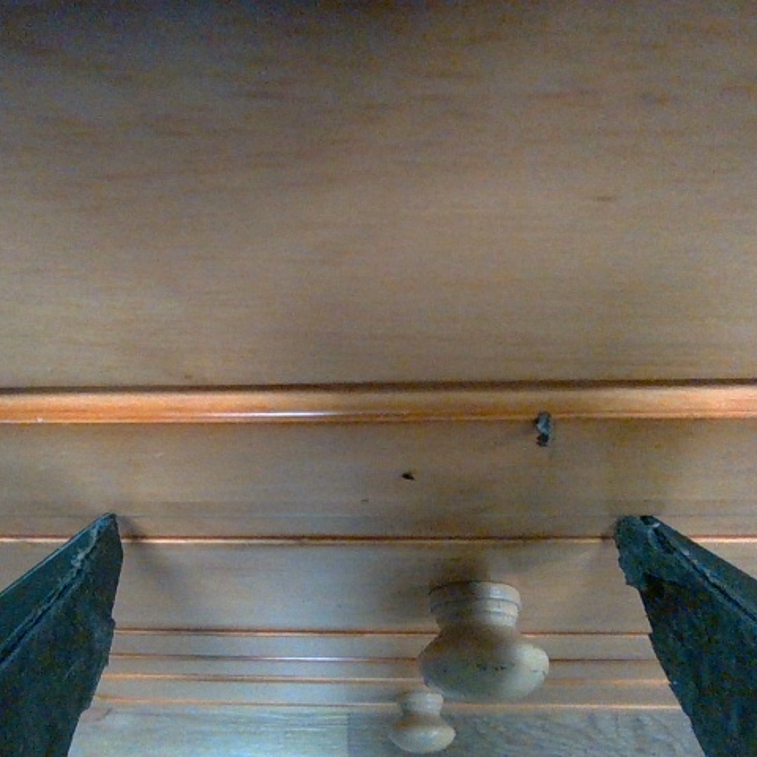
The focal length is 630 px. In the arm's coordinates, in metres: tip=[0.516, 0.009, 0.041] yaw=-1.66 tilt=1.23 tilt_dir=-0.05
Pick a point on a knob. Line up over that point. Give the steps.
Knob: at (484, 655)
Where the gripper would land: (364, 526)
Error right in the picture ~ 0.020 m
Error up in the picture ~ -0.011 m
Picture right, in the arm's axes = (cos(yaw), sin(yaw)) = (cos(-1.66), sin(-1.66)) = (-0.089, -0.996)
Picture up, in the arm's axes = (-sin(yaw), cos(yaw)) = (0.996, -0.089)
Move = error right * picture right + error up * picture up = 0.020 * (-0.089, -0.996) + (-0.011) * (0.996, -0.089) = (-0.013, -0.019) m
New position = tip + move = (0.516, 0.009) + (-0.013, -0.019) = (0.503, -0.010) m
Distance to move = sqrt((-0.013)**2 + (-0.019)**2) = 0.023 m
Lined up before the move (within 0.02 m)? 0.023 >= 0.02, so no
